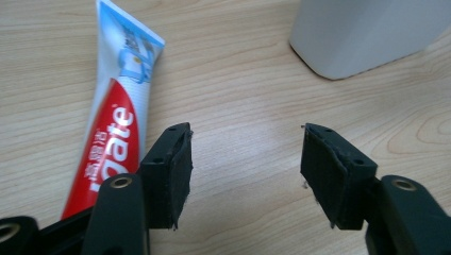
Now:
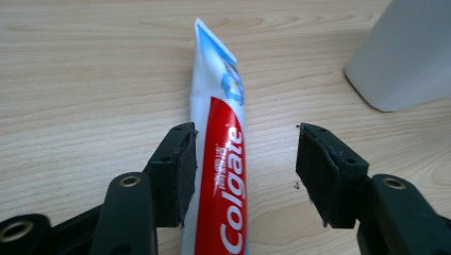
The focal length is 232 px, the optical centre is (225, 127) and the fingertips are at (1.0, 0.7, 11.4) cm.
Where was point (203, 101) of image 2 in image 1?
[104, 86]
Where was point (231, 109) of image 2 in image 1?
[122, 88]
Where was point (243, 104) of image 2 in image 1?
[143, 82]
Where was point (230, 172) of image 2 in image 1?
[107, 160]
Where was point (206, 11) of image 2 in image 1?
out of view
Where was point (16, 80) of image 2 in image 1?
out of view
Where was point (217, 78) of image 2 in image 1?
[115, 56]
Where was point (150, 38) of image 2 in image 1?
[68, 28]
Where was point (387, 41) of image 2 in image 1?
out of view
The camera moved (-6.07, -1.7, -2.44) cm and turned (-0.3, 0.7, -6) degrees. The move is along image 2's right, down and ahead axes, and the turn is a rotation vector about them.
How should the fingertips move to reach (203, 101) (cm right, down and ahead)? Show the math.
In image 1: (104, 86)
Lens distortion: small
With the camera's turn undone = (104, 86) rotated by (0.3, -0.7, 6) degrees = (105, 72)
Parallax in x = 105 − 203 = -98 px
Pixels from centre = 105 − 225 = -120 px
Depth = (focal length × move right − pixels from centre × move ahead) / parallax = (232 × (-6.07) − (-120) × (-2.44)) / (-98) = (-1408.24 − 292.8) / (-98) = -1701.04 / (-98) = 17.4 cm
Right of the camera = (x − centre x) × depth / focal length = (203 − 225) × 17.4 / 232 = -1.6 cm
Down from the camera = (y − centre y) × depth / focal length = (101 − 127) × 17.4 / 232 = -1.9 cm
Offset = (right, down, depth) − fingertips = (-1.6, -1.9, 17.4) − (1.0, 0.7, 11.4) = (-2.6, -2.6, 6.0) cm
Between the fingers? no
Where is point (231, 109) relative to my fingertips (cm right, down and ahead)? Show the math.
In image 1: (122, 88)
Lens distortion: small
With the camera's turn undone = (122, 88) rotated by (0.3, -0.7, 6) degrees = (123, 76)
Parallax in x = 123 − 231 = -108 px
Pixels from centre = 123 − 225 = -102 px
Depth = (focal length × move right − pixels from centre × move ahead) / parallax = (232 × (-6.07) − (-102) × (-2.44)) / (-108) = (-1408.24 − 248.88) / (-108) = -1657.12 / (-108) = 15.3 cm
Right of the camera = (x − centre x) × depth / focal length = (231 − 225) × 15.3 / 232 = 0.4 cm
Down from the camera = (y − centre y) × depth / focal length = (109 − 127) × 15.3 / 232 = -1.2 cm
Offset = (right, down, depth) − fingertips = (0.4, -1.2, 15.3) − (1.0, 0.7, 11.4) = (-0.6, -1.9, 3.9) cm
Between the fingers? no
